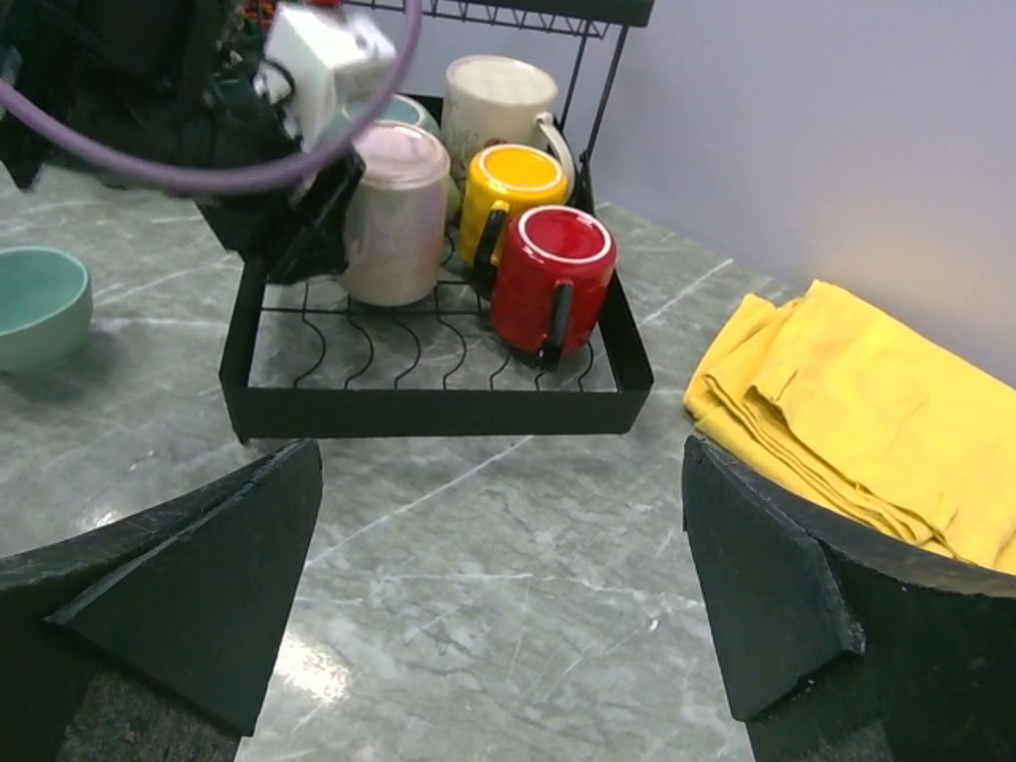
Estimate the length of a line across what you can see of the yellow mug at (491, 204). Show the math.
Actual size ~ 9.8 cm
Edges: (461, 232), (547, 154)
Size in pixels = sqrt((547 - 461)**2 + (232 - 154)**2) = 116 px
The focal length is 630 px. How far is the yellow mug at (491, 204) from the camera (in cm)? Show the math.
Depth = focal length * actual size / size in pixels = 630 * 9.8 / 116 = 53.2 cm
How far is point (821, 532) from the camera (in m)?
0.088
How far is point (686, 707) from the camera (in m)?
0.364
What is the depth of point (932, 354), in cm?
57.8
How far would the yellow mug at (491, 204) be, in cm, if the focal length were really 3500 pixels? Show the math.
Depth = focal length * actual size / size in pixels = 3500 * 9.8 / 116 = 295.7 cm
